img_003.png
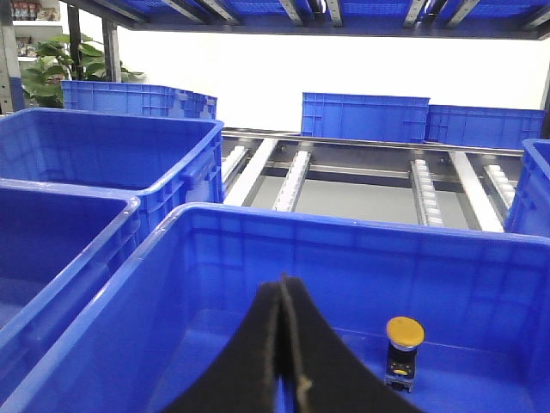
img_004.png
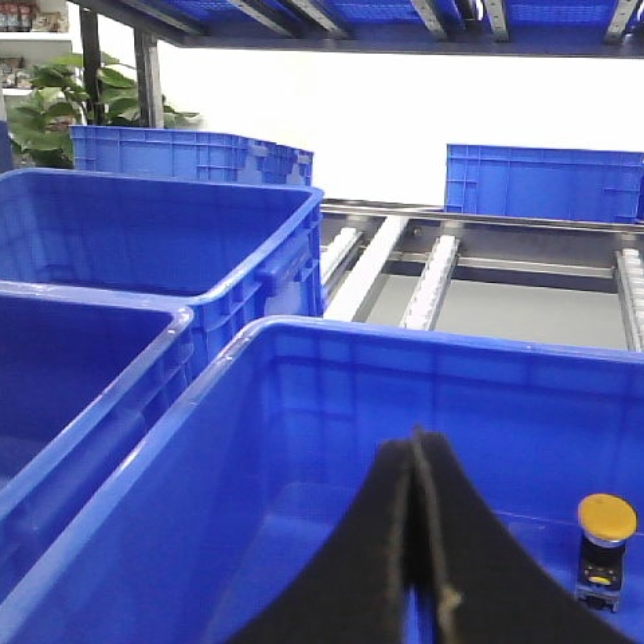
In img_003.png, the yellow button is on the right.
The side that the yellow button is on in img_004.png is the right.
